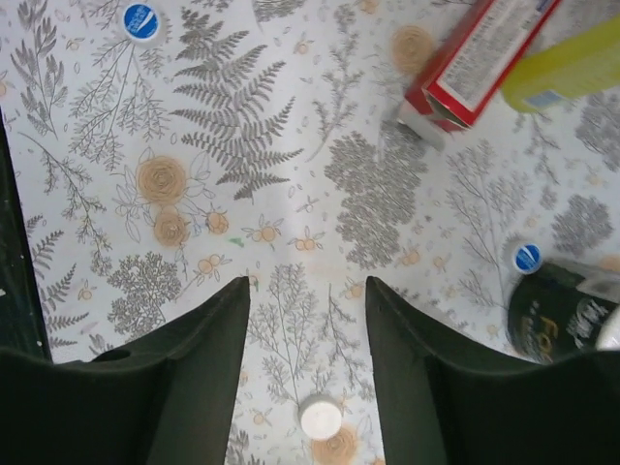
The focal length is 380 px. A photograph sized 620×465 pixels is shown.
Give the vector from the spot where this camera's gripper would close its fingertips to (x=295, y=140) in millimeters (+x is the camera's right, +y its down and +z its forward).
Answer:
(-11, -100, 172)

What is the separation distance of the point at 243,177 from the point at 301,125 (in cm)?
6.6

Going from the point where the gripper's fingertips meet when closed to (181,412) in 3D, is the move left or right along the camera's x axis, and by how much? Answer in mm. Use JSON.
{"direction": "left", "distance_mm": 23}

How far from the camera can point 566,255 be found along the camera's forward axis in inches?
14.22

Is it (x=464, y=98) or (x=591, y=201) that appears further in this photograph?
(x=591, y=201)

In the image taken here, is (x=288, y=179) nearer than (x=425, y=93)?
No

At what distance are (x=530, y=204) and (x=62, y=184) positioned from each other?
1.339 ft

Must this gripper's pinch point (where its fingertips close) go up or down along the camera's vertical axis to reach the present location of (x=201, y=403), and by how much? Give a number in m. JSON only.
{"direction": "down", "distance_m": 0.019}

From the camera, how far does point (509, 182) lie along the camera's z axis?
1.133ft

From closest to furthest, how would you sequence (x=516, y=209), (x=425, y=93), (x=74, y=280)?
(x=425, y=93)
(x=74, y=280)
(x=516, y=209)

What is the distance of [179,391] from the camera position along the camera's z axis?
2.81 inches

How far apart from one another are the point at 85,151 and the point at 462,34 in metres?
0.311

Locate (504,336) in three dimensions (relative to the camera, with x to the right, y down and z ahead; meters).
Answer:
(0.187, 0.097, 0.365)

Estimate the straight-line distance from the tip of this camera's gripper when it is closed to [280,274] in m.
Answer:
0.187

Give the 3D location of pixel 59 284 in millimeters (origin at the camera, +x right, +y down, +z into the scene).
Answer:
(-210, 40, 316)

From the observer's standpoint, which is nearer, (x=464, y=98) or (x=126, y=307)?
(x=464, y=98)

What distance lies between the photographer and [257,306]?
33.6cm

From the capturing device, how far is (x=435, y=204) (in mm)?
341

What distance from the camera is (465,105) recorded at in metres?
0.292

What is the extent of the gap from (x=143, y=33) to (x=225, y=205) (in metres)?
0.143

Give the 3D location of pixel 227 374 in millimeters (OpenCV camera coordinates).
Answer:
(-24, 40, 110)

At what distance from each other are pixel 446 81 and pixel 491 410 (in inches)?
11.31

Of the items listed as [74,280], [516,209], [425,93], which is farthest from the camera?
[516,209]

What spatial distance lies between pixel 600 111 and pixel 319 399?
371mm

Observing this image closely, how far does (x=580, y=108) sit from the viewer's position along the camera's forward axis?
0.344 m

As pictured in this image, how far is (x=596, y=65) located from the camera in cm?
24.3

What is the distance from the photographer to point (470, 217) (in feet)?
1.134
